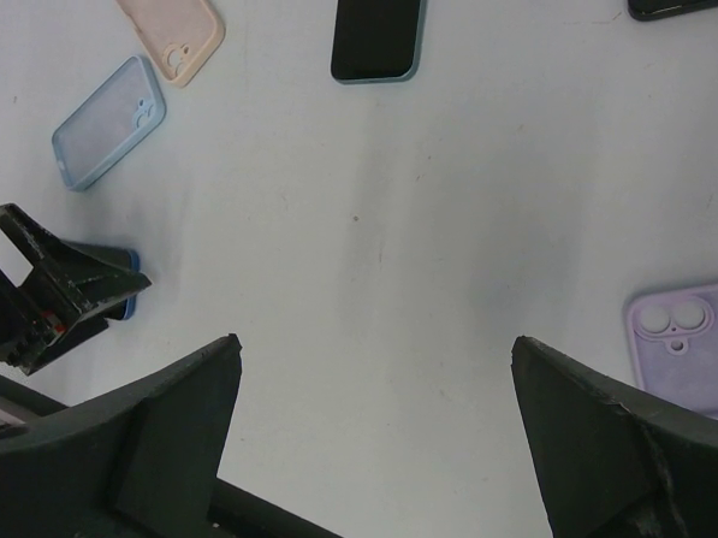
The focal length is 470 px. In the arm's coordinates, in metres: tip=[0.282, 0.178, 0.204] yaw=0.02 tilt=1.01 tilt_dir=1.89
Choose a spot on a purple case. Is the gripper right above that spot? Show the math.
Purple case: pixel (695, 361)
Spot straight below the gripper: (498, 328)
Gap right in the image ≈ 0.114 m
Gap up in the image ≈ -0.019 m
Image right, in the arm's axes = (cos(yaw), sin(yaw)) = (cos(0.02), sin(0.02)) = (1.000, 0.020)
Image up, in the arm's axes = (-sin(yaw), cos(yaw)) = (-0.020, 1.000)
Move = gap right × image right + gap up × image up = 0.114 × (1.000, 0.020) + (-0.019) × (-0.020, 1.000) = (0.114, -0.017) m
Goal = tip + move = (0.282, 0.178) + (0.114, -0.017) = (0.396, 0.161) m
Length of the move = √(0.114² + (-0.017)²) = 0.115 m
Lined up (within 0.02 m)? 0.115 ≥ 0.02, so no
